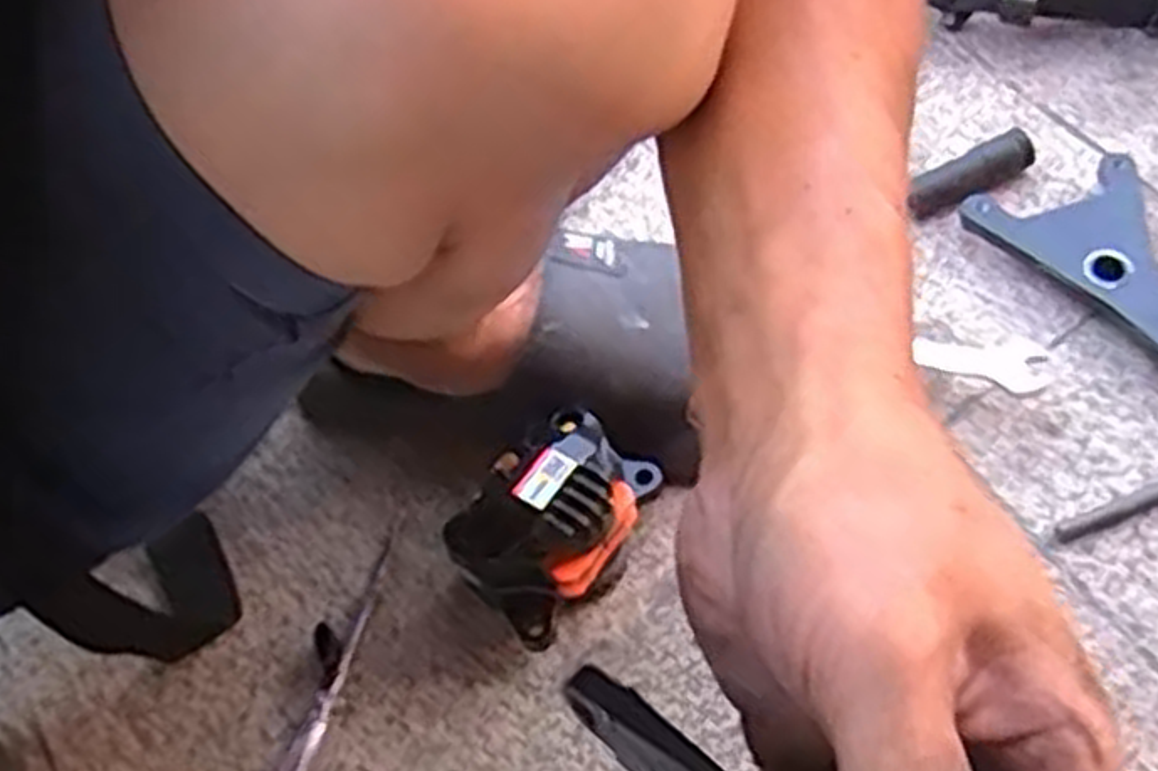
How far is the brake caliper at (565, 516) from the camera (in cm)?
53.2
